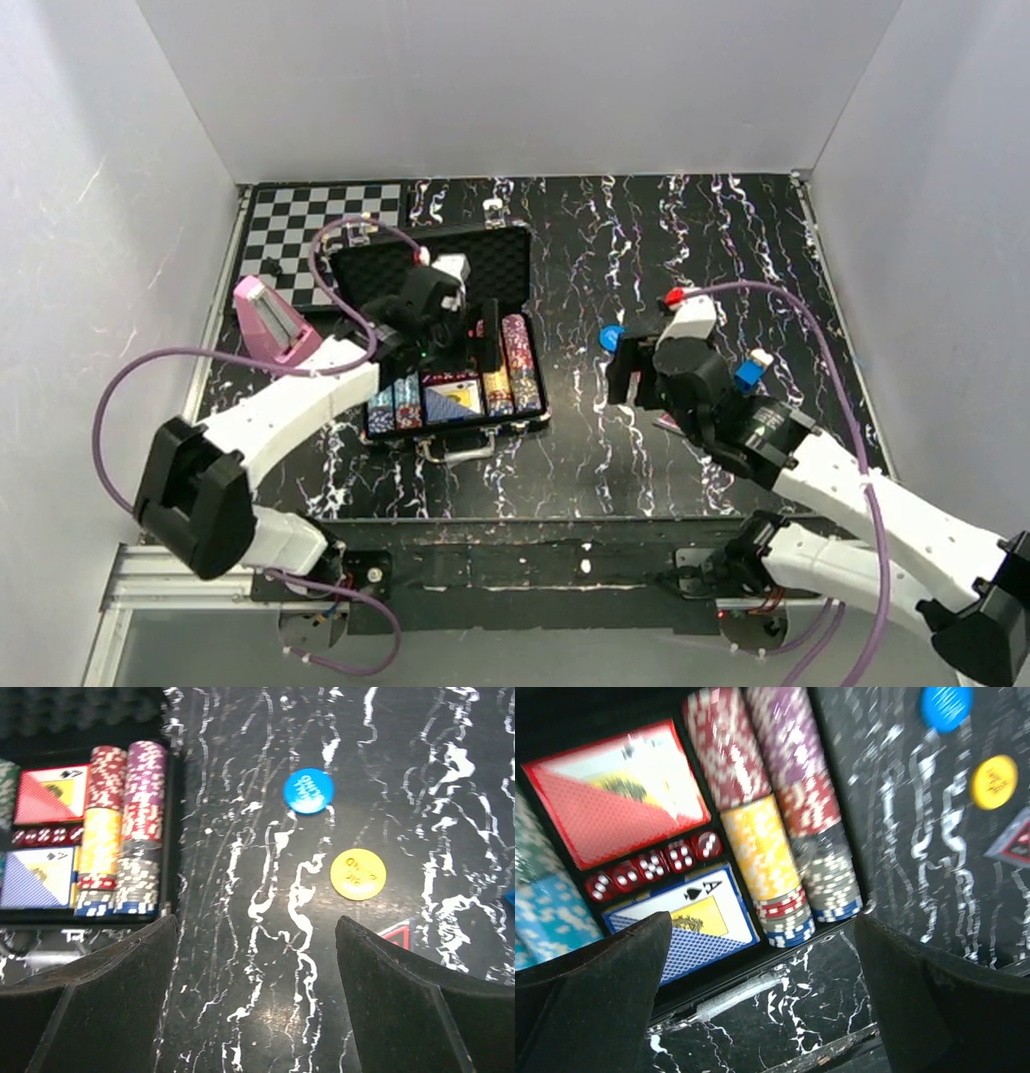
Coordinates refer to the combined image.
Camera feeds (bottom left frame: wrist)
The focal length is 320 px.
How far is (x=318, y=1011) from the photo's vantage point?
0.955 feet

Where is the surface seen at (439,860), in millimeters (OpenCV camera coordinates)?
(171, -22, 295)

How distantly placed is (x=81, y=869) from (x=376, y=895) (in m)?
0.287

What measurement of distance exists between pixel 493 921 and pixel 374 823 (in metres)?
0.137

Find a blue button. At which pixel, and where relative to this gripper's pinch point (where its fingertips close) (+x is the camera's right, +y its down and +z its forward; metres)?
[309,791], offset (0.054, -0.114, 0.174)

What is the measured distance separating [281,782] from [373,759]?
9.6 cm

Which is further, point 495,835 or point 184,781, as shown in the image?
point 184,781

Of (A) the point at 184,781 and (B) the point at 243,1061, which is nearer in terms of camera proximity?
(B) the point at 243,1061

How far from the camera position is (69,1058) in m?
0.068

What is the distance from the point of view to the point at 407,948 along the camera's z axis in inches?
11.02

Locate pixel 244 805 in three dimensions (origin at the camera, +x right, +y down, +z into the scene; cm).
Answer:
(-1.5, -8.4, 34.0)

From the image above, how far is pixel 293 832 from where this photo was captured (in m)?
0.325

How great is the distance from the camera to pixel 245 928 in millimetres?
317

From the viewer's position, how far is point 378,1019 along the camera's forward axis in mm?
96

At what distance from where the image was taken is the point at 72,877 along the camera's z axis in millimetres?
323

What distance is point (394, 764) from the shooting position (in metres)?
0.318

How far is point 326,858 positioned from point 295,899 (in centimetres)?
5.1

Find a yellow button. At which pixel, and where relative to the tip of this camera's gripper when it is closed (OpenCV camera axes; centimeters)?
(358, 874), offset (9.7, -2.8, 15.2)

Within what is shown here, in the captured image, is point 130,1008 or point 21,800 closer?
point 130,1008
